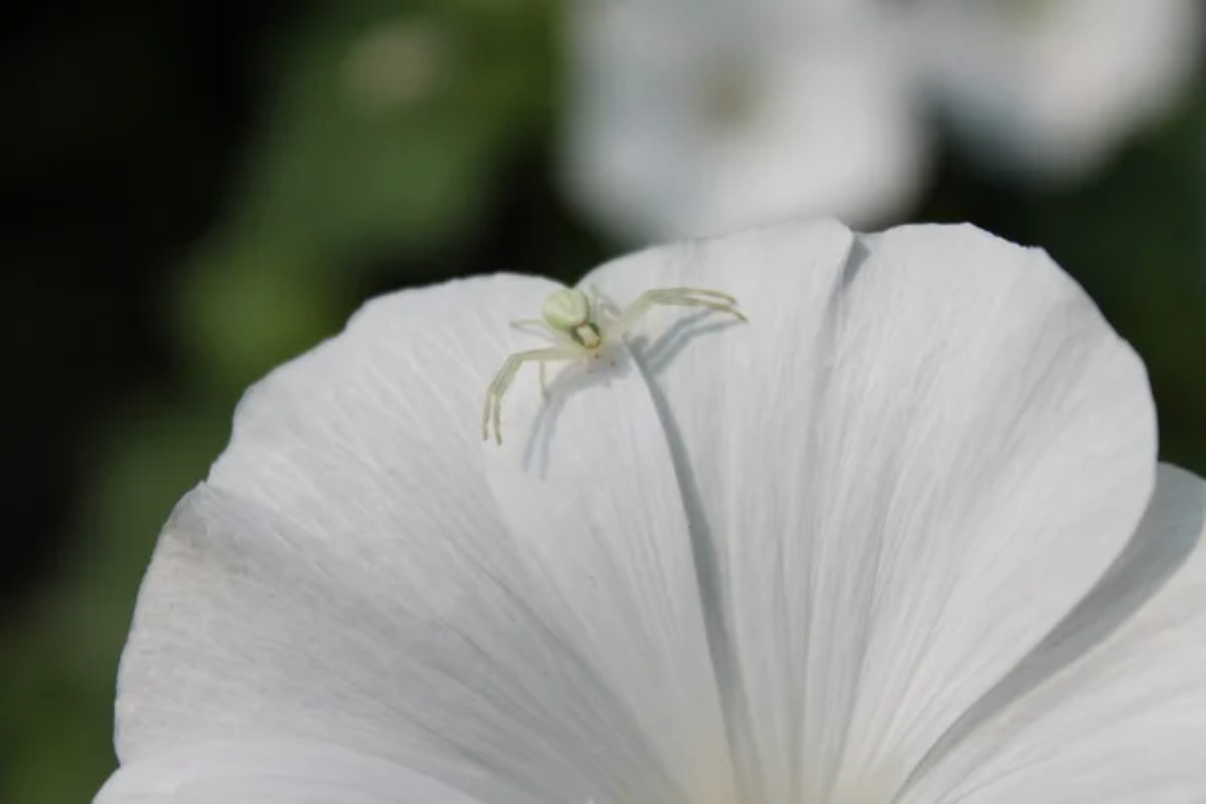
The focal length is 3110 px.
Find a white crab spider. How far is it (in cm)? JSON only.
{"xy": [587, 332], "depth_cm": 18.1}
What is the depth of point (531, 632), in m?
0.177
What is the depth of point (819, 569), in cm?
17.8
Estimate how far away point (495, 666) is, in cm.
17.6
